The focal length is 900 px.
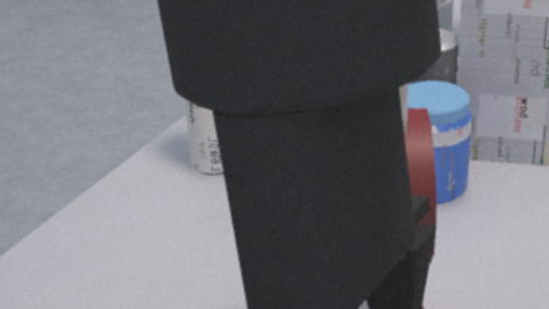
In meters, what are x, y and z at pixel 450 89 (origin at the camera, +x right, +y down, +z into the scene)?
(0.168, -0.063, 0.849)

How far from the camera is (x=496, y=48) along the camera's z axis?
33.88 inches

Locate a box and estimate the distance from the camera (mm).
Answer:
(546, 53), 850 mm

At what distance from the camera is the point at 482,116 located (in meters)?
0.901

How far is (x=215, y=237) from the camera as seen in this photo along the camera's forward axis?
2.756 feet

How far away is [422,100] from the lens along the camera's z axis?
83.2 centimetres

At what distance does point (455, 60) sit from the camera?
0.880 meters

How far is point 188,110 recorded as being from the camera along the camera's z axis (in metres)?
0.905

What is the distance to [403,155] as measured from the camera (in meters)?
0.268

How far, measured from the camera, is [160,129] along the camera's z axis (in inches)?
100.54

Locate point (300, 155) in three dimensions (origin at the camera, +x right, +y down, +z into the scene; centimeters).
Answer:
(0.6, 0.0, 22.3)
